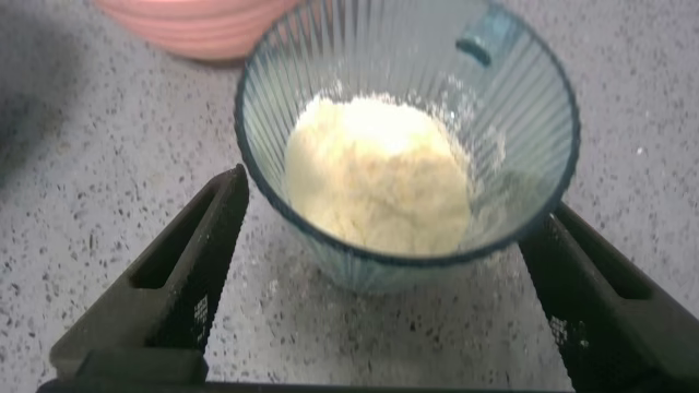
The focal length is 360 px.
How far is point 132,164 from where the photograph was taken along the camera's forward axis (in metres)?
0.199

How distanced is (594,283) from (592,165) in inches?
6.22

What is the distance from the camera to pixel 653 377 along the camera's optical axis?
0.204 ft

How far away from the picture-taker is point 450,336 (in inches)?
6.60

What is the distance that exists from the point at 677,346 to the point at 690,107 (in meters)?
0.236

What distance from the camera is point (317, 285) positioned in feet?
0.576

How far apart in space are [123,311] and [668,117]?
0.294m

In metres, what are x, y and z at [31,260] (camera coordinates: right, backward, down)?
(-0.160, -0.177, 0.030)

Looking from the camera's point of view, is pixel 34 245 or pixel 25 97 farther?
pixel 25 97

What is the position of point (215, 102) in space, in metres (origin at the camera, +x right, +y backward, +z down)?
(-0.080, -0.215, -0.060)

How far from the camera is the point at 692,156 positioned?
0.679 ft

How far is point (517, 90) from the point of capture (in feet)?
0.364

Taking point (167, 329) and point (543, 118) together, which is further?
point (543, 118)

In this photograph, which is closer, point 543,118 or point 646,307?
point 646,307

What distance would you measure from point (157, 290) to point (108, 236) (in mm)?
139

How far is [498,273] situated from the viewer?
17.9 centimetres

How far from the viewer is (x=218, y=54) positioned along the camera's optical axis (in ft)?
0.634

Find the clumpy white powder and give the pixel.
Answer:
[376, 174]
